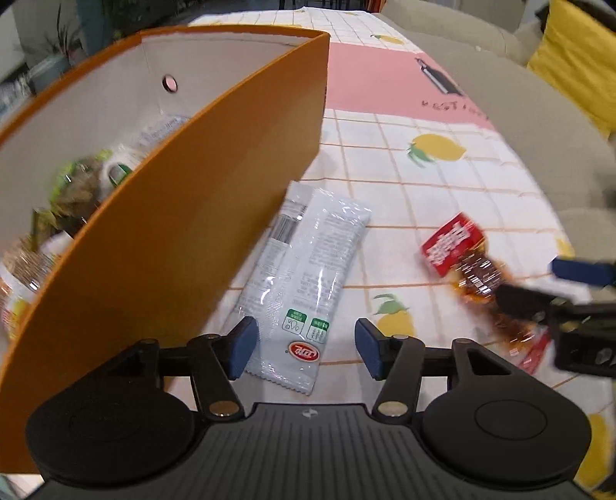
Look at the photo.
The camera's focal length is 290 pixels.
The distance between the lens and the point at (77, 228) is 158 millimetres.
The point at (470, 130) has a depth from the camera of 303 millimetres.
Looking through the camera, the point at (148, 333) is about 107 millimetres away.
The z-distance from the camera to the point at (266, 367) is 151 millimetres.
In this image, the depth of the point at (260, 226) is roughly 187 millimetres.
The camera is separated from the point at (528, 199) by 246 millimetres.
